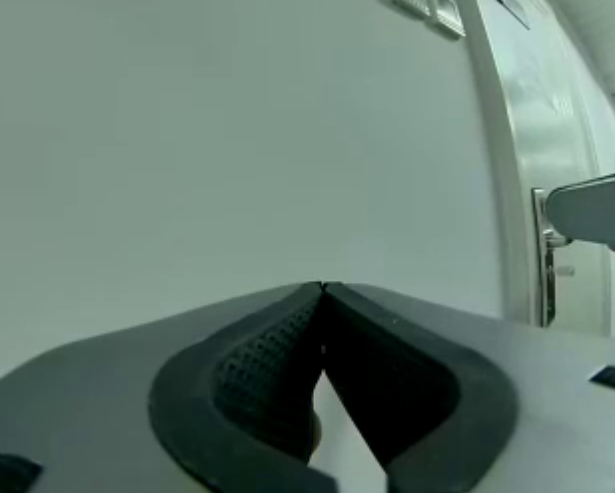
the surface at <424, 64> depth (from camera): 0.40 m
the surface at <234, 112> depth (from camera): 0.25 m
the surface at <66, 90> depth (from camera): 0.18 m
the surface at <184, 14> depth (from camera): 0.22 m
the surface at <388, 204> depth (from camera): 0.36 m
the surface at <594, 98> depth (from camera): 1.50 m
